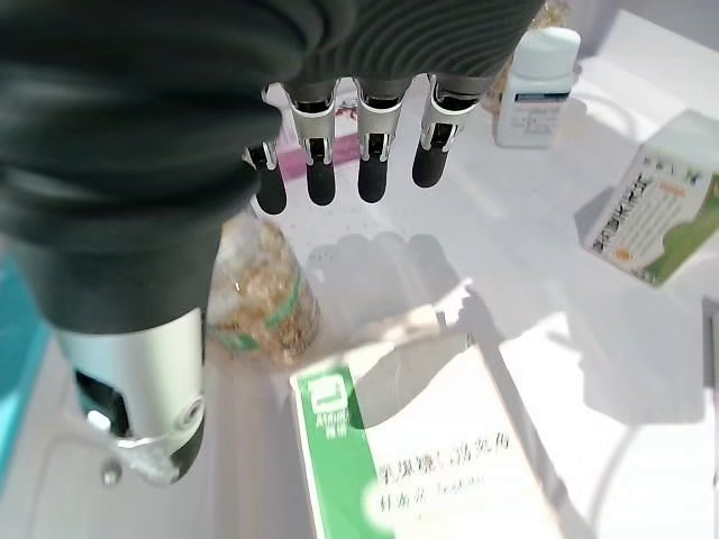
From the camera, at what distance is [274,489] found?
0.165 metres

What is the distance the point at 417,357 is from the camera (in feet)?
0.435

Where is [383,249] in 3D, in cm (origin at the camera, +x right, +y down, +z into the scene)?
(1.9, -1.6, 22.6)

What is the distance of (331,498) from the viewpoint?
0.113 meters

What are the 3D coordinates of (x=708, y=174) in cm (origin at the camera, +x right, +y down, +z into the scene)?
(14.5, -4.1, 13.9)

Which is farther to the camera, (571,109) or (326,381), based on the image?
(571,109)

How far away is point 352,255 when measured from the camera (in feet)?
0.745

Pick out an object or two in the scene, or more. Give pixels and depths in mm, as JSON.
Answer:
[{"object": "yellow-lidded jar", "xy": [264, 297], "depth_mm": 156}, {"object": "white bottle", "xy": [538, 89], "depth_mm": 233}]

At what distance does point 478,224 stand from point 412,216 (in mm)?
43

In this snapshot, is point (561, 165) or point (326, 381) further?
point (561, 165)

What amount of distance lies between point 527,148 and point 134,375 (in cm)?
29.0

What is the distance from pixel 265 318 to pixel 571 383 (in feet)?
0.464

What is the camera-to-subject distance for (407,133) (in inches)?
11.79

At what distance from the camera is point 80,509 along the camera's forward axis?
0.185 metres

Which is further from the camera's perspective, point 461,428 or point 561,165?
point 561,165

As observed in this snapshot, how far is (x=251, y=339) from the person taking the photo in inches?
6.75

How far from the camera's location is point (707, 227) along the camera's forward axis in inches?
5.84

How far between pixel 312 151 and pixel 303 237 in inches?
5.17
